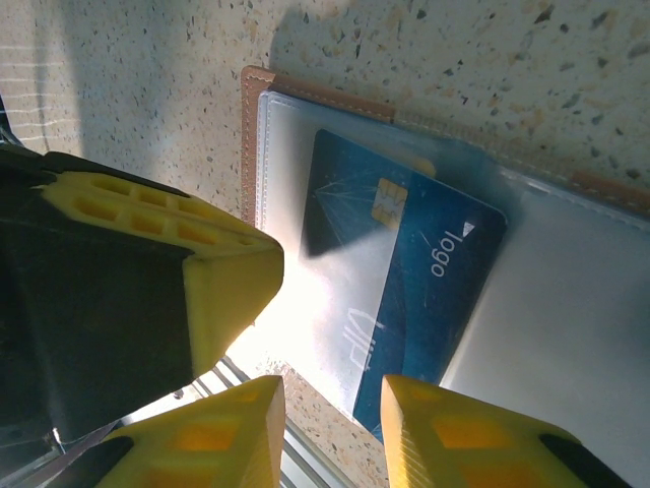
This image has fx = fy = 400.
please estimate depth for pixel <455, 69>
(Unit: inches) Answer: about 3.4 inches
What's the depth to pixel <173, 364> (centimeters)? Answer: about 9.6 centimeters
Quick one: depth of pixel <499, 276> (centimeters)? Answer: about 8.5 centimeters
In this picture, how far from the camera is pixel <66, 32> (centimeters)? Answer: about 24.1 centimeters
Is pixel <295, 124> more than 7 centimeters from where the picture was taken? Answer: yep
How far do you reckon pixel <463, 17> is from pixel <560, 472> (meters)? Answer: about 0.083 meters
